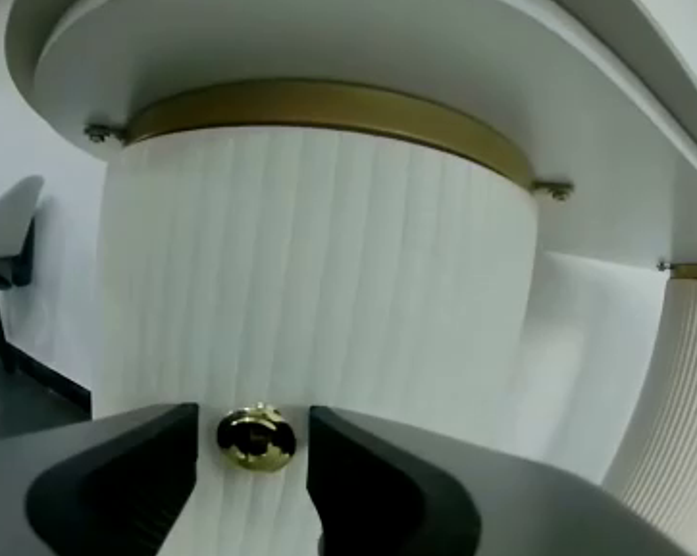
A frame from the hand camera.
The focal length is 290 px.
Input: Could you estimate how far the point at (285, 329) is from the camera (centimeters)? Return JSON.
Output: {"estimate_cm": 10.0}
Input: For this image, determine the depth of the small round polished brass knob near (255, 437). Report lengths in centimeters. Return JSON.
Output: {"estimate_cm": 9.5}
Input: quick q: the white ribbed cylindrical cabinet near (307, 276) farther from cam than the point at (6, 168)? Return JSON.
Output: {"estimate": false}
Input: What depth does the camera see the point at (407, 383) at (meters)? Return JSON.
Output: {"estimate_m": 0.113}
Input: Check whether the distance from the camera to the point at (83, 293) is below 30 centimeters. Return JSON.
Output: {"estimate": false}
